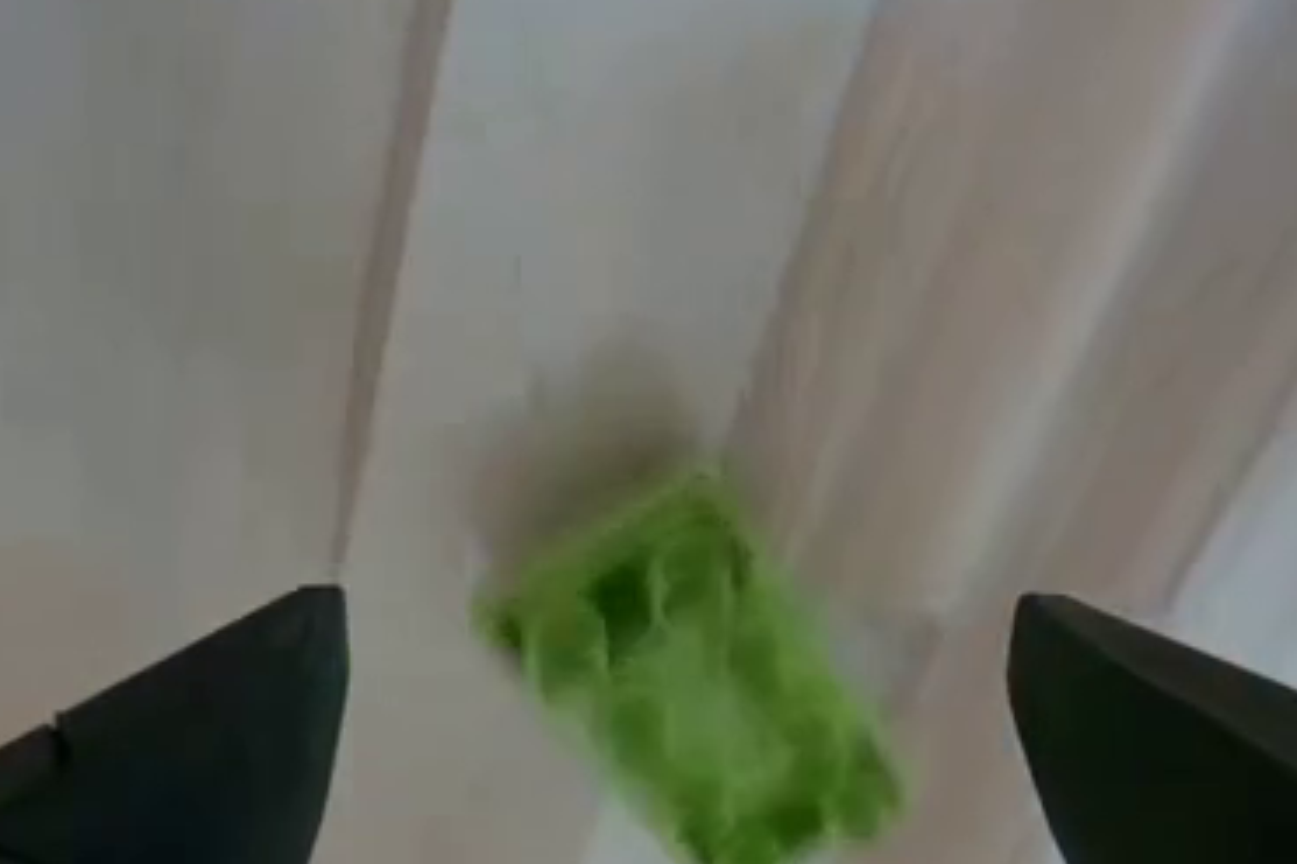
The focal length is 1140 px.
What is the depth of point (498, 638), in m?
0.143
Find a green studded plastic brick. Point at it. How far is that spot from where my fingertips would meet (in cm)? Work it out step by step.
Where the fingertips would meet: pixel (683, 639), depth ≈ 10.9 cm
Green studded plastic brick: pixel (651, 627), depth ≈ 13.2 cm
Forward = object depth - fingertip depth = 13.2 - 10.9 = 2.3 cm
Right of the fingertips ≈ -0.1 cm
Down from the fingertips ≈ 0.3 cm
Straight-line distance = √(forward² + right² + down²) = √(2.3² + (-0.1)² + 0.3²) = 2.3 cm
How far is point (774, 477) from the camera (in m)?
0.148
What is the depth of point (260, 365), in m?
0.130
